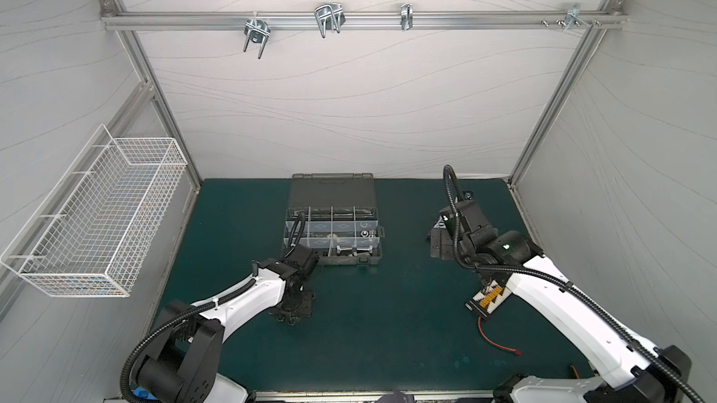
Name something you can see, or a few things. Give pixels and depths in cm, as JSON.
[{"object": "white wire basket", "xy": [92, 237], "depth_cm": 69.5}]
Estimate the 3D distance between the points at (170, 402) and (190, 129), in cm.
89.7
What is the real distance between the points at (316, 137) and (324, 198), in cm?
20.5
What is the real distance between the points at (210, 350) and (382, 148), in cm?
89.8
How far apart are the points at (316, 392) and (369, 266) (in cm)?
37.7
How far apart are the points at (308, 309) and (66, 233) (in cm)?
51.1
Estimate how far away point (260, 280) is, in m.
0.602
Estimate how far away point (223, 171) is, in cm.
124.5
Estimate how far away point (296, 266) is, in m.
0.727
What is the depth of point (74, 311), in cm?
69.5
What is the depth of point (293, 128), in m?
1.102
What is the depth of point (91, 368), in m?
0.737
